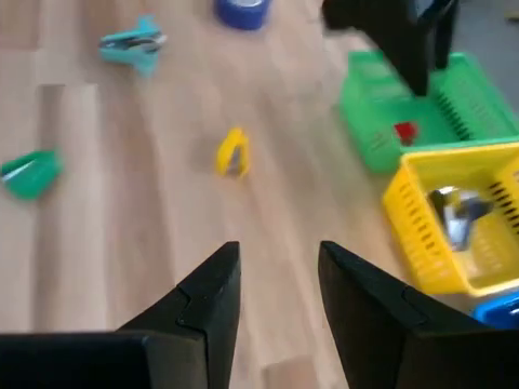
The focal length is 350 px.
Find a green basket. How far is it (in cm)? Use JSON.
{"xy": [462, 117], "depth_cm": 37.1}
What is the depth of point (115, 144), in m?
0.278
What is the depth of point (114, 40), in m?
0.314
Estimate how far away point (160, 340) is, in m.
0.037
